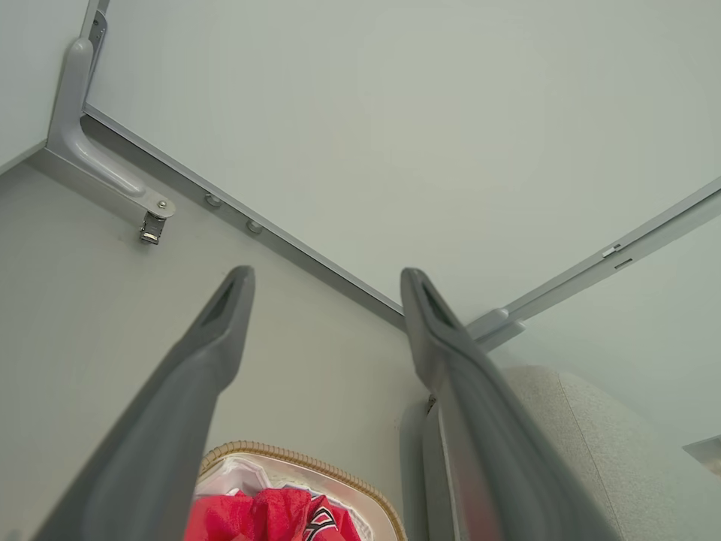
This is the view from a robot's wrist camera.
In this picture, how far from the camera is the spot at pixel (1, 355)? 35.6 cm
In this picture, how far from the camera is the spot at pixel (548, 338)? 92.0 cm
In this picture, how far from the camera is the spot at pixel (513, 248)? 73.7 cm
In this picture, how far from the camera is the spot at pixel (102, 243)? 50.7 cm
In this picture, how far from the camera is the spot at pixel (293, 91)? 52.8 cm
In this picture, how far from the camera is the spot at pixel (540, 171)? 62.7 cm
